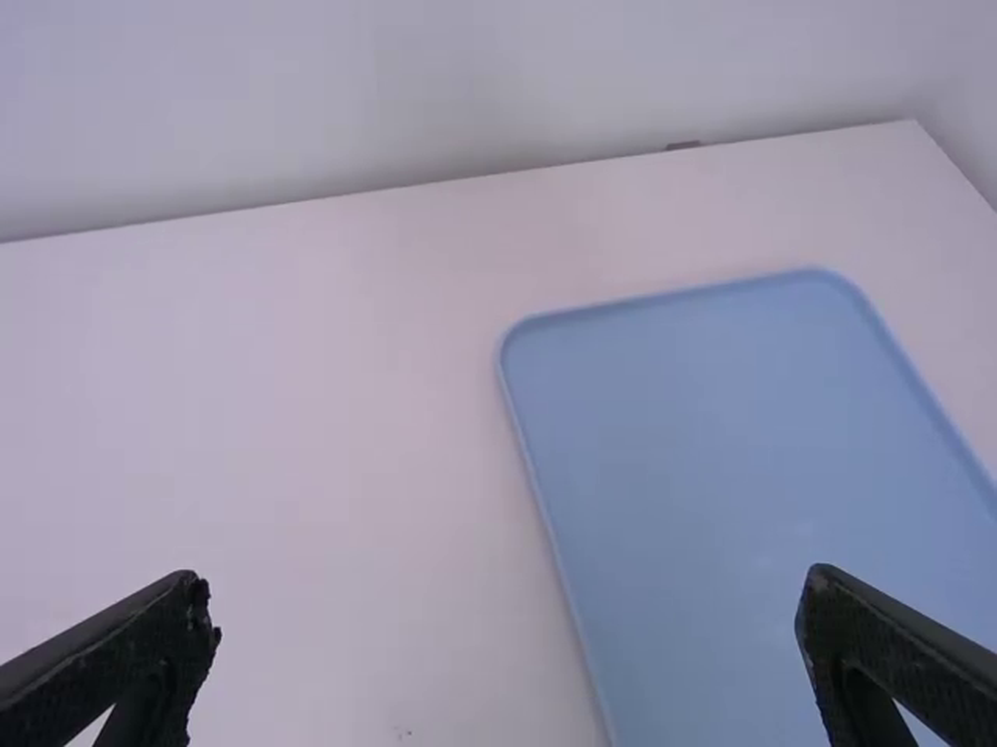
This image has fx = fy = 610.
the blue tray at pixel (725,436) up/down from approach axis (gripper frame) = 12.2cm down
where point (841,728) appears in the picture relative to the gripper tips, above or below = Below
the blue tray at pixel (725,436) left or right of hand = Right
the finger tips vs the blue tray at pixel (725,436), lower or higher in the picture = Lower
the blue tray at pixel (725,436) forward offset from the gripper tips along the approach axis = 25.3cm
